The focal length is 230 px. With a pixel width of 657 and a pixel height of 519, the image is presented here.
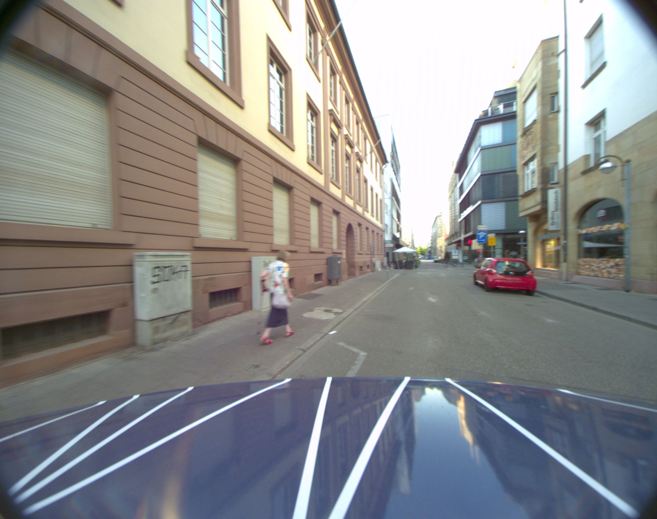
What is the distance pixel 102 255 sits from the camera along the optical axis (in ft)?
11.1

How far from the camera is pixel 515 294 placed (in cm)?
983

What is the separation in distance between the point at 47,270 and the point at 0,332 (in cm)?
76

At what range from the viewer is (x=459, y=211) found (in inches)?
1627

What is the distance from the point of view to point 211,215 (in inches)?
213

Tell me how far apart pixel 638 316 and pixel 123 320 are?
11.4m

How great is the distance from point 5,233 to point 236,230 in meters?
3.63

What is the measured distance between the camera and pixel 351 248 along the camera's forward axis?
16.6 metres

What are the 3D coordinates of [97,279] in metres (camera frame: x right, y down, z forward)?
(-3.37, 0.25, 3.34)

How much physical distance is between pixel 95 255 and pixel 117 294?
653mm

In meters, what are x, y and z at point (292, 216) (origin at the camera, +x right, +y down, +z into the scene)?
(-1.37, -1.69, 8.53)

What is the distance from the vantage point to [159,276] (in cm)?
375

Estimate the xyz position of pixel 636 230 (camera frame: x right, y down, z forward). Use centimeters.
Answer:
(1058, -109, 796)

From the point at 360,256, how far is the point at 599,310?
1267cm

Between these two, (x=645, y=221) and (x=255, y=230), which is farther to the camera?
(x=645, y=221)

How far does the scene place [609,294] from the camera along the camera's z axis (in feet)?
28.5

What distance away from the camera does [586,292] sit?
359 inches

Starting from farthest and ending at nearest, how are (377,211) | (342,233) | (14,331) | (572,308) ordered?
(377,211) > (342,233) > (572,308) > (14,331)

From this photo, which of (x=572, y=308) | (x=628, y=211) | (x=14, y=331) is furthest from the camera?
(x=628, y=211)

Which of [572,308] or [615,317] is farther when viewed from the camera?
[572,308]

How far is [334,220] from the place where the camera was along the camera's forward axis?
13.2m

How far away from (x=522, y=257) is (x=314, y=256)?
28.3 meters

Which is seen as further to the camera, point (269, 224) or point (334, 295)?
point (334, 295)
